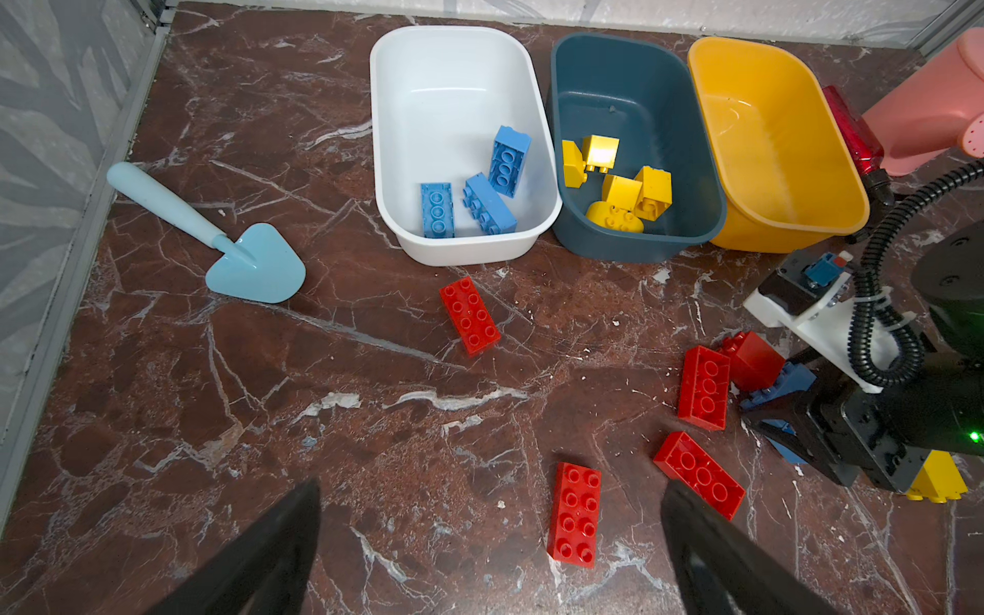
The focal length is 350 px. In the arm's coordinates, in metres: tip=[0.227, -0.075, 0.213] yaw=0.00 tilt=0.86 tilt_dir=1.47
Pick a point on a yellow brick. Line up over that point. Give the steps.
Yellow brick: at (599, 148)
Where the gripper would land: (459, 475)
Offset right in the picture ≈ 0.146 m
Offset up in the picture ≈ 0.305 m
Picture right, in the arm's axes = (cos(yaw), sin(yaw)) = (cos(0.00), sin(0.00)) = (1.000, 0.000)
Picture up, in the arm's axes = (-sin(yaw), cos(yaw)) = (0.000, 1.000)
Move = offset right × picture right + offset up × picture up = 0.146 × (1.000, 0.000) + 0.305 × (0.000, 1.000) = (0.146, 0.305) m
Goal = tip + move = (0.227, -0.075) + (0.146, 0.305) = (0.373, 0.230) m
Length of the move = √(0.146² + 0.305²) = 0.338 m
Lined up before the move (within 0.02 m)? 0.338 ≥ 0.02, so no
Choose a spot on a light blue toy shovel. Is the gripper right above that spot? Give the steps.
Light blue toy shovel: at (258, 272)
Where the gripper would land: (459, 475)
Offset right in the picture ≈ -0.188 m
Offset up in the picture ≈ 0.162 m
Picture right, in the arm's axes = (cos(yaw), sin(yaw)) = (cos(0.00), sin(0.00)) = (1.000, 0.000)
Picture up, in the arm's axes = (-sin(yaw), cos(yaw)) = (0.000, 1.000)
Move = offset right × picture right + offset up × picture up = -0.188 × (1.000, 0.000) + 0.162 × (0.000, 1.000) = (-0.188, 0.162) m
Goal = tip + move = (0.227, -0.075) + (-0.188, 0.162) = (0.039, 0.087) m
Length of the move = √((-0.188)² + 0.162²) = 0.248 m
Lined up (within 0.02 m)? 0.248 ≥ 0.02, so no
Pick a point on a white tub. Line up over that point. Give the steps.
White tub: at (452, 78)
Where the gripper would land: (459, 475)
Offset right in the picture ≈ -0.017 m
Offset up in the picture ≈ 0.395 m
Picture right, in the arm's axes = (cos(yaw), sin(yaw)) = (cos(0.00), sin(0.00)) = (1.000, 0.000)
Picture up, in the arm's axes = (-sin(yaw), cos(yaw)) = (0.000, 1.000)
Move = offset right × picture right + offset up × picture up = -0.017 × (1.000, 0.000) + 0.395 × (0.000, 1.000) = (-0.017, 0.395) m
Goal = tip + move = (0.227, -0.075) + (-0.017, 0.395) = (0.210, 0.320) m
Length of the move = √((-0.017)² + 0.395²) = 0.395 m
Lined up before the move (within 0.02 m)? 0.395 ≥ 0.02, so no
